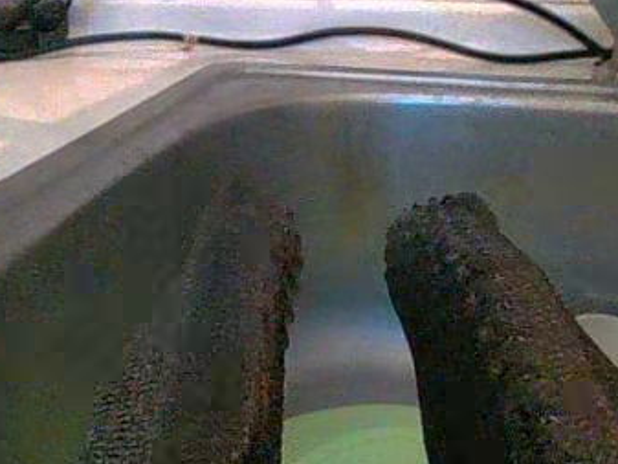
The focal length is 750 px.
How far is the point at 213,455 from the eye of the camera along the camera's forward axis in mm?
60

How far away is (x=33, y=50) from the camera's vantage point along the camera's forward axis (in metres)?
0.521

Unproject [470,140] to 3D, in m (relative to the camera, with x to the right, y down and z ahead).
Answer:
(0.094, -0.054, 0.427)

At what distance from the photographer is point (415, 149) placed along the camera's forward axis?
1.423ft

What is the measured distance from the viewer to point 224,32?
1.732ft

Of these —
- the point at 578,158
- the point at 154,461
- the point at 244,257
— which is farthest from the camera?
the point at 578,158

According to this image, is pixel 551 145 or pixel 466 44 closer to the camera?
pixel 551 145

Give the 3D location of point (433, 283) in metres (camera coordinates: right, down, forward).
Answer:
(0.015, 0.006, 0.089)

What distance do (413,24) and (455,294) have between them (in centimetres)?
44.2

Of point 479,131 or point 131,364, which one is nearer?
point 131,364

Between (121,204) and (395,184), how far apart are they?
0.182m

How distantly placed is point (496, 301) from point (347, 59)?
0.425m

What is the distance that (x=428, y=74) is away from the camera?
447 mm

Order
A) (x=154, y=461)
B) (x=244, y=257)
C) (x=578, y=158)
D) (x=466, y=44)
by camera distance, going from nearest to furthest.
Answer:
1. (x=154, y=461)
2. (x=244, y=257)
3. (x=578, y=158)
4. (x=466, y=44)

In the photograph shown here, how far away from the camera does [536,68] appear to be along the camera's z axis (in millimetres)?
468

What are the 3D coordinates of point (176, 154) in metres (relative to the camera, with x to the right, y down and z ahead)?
(-0.066, -0.039, 0.364)

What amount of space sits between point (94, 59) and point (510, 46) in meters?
0.285

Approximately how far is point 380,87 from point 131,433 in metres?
0.394

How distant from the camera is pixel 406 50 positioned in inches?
19.65

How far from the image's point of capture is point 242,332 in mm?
70

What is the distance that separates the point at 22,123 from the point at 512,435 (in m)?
0.356

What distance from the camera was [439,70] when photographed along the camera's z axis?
0.458m

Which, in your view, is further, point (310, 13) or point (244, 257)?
point (310, 13)
